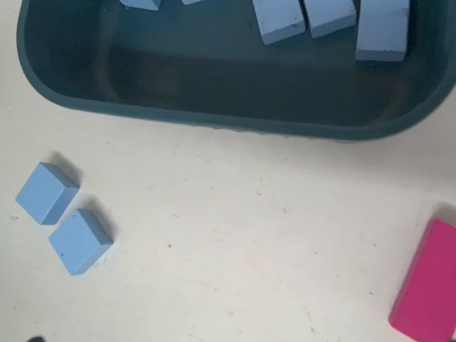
Input: Suppose a tracker confused the two and placed the magenta block located at x=434, y=293 at the blue cube located at x=50, y=189's location. In the image, is its error toward the left or right?
Output: Left.
Input: To get the blue cube located at x=50, y=189 more centred, should the arm rotate the camera a bit left?
Output: Yes.
